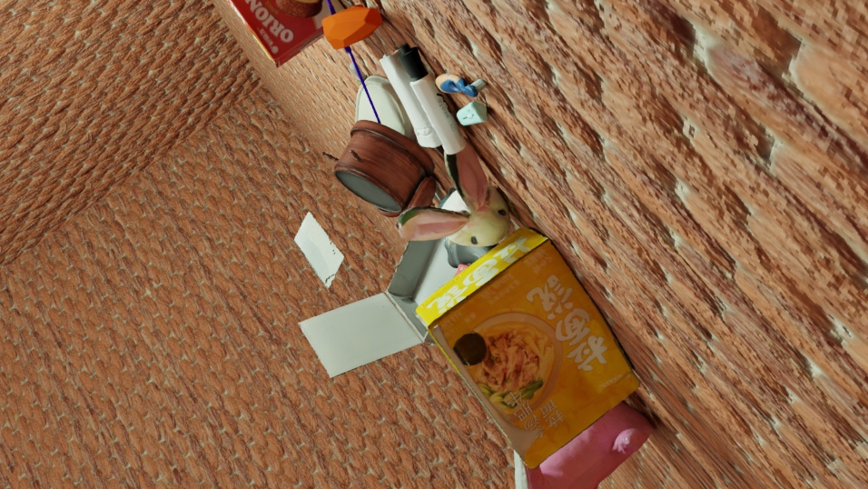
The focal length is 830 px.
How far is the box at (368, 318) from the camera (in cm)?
135.7
